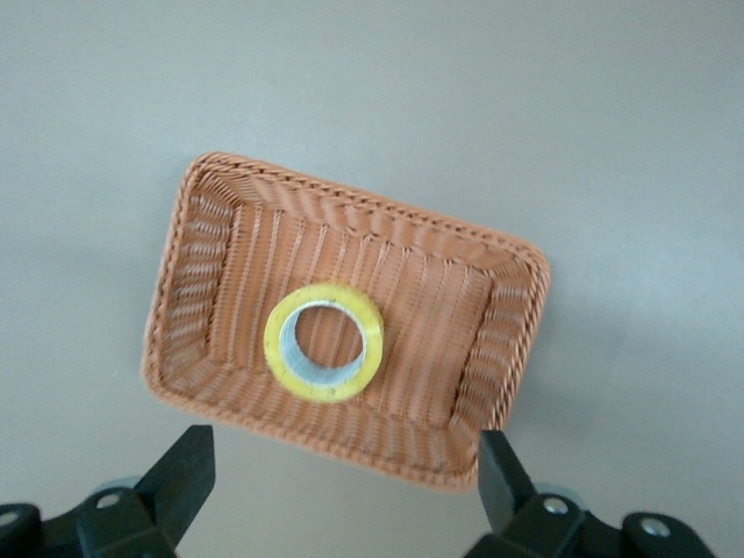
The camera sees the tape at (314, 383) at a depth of 43.0 centimetres.
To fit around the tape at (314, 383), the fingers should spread 11.1 centimetres.
